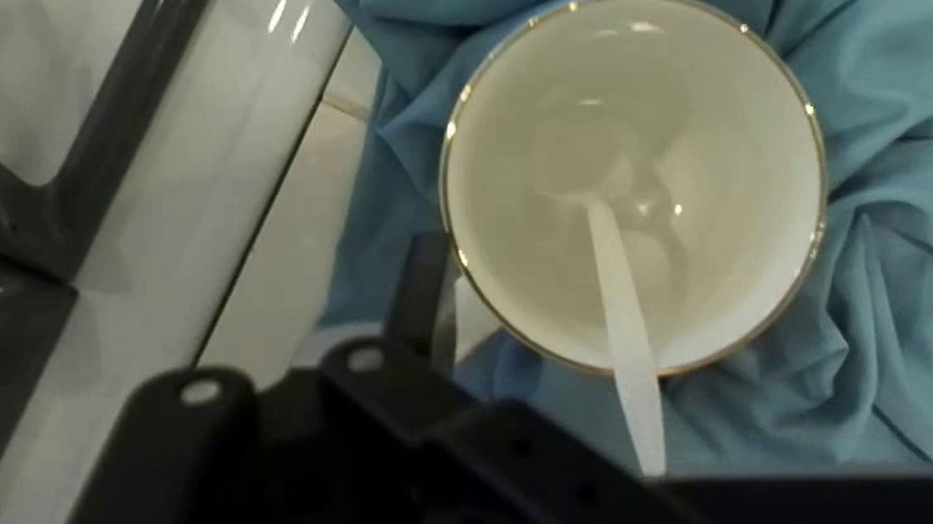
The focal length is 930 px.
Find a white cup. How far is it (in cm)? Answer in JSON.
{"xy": [636, 108], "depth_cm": 23.3}
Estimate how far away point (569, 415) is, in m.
0.266
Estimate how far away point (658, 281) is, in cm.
23.3
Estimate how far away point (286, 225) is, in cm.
31.4
